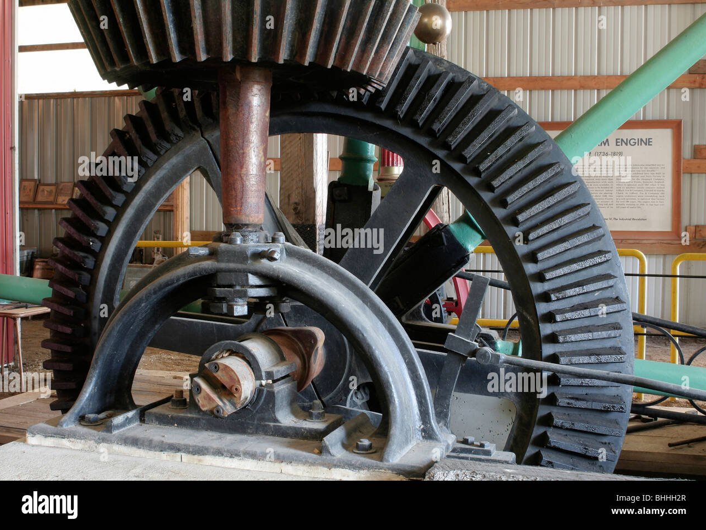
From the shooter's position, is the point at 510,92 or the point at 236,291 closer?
the point at 236,291

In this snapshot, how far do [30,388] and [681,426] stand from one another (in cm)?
388

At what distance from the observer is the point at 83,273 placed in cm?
162

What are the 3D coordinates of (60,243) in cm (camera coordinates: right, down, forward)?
(-80, -6, 166)

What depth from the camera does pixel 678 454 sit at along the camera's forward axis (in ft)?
7.95

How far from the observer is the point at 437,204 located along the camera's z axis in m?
5.60

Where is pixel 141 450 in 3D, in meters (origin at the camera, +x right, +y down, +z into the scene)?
(-0.36, 0.31, 1.02)

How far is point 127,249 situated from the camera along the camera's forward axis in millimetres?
1627

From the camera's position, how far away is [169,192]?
1.64 m

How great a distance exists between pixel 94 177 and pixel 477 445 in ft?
3.95

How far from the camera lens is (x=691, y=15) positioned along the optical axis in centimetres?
803

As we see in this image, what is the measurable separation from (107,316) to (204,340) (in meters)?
0.27

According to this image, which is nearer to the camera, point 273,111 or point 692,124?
point 273,111

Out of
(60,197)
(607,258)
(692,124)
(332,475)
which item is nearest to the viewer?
(332,475)

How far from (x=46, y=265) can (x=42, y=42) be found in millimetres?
4382

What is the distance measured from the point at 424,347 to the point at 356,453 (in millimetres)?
976

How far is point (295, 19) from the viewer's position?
90 cm

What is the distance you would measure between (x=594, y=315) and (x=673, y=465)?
143cm

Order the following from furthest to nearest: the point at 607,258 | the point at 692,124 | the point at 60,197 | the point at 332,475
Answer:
the point at 60,197, the point at 692,124, the point at 607,258, the point at 332,475

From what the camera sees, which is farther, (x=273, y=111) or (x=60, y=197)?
(x=60, y=197)

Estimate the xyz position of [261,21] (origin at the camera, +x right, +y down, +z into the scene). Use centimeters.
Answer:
(-13, -35, 88)

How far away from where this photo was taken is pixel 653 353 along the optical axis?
625 centimetres

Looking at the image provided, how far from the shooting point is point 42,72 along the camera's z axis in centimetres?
1159
